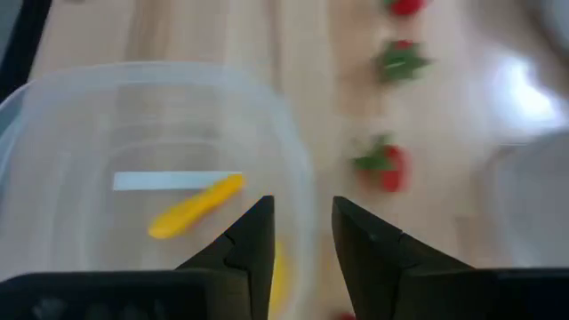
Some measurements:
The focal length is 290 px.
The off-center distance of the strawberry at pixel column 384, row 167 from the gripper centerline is 56 mm to the right.
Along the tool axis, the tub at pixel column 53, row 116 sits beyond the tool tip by 99 mm.
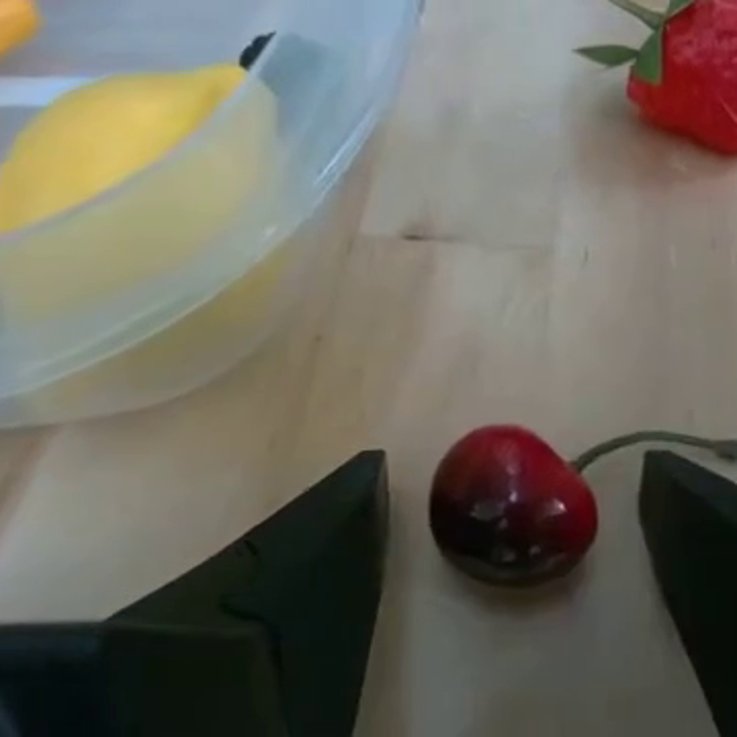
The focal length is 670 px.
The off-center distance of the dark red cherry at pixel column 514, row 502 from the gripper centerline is 4 mm to the left.
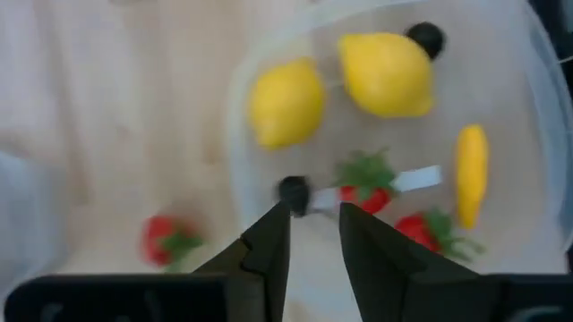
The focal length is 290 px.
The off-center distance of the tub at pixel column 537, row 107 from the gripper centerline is 152 mm to the right.
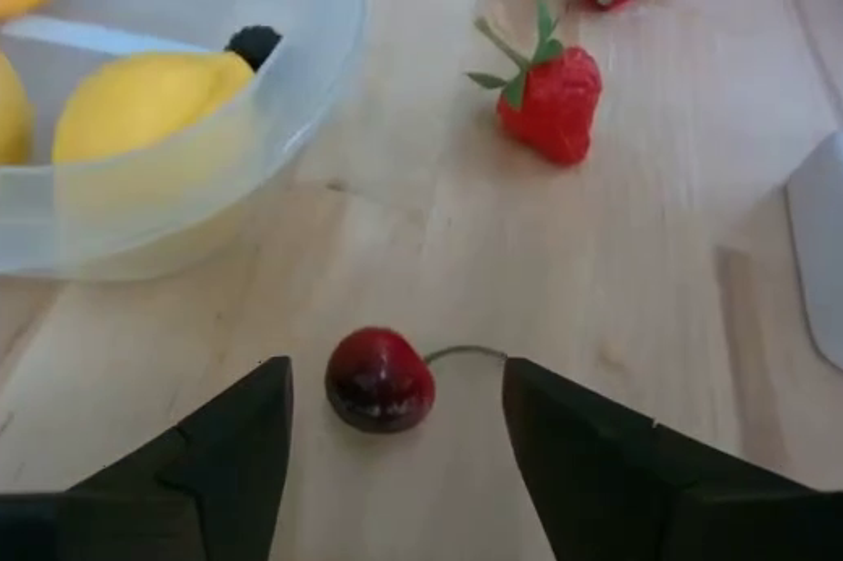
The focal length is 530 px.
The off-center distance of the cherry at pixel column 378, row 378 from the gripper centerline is 7 mm to the left.
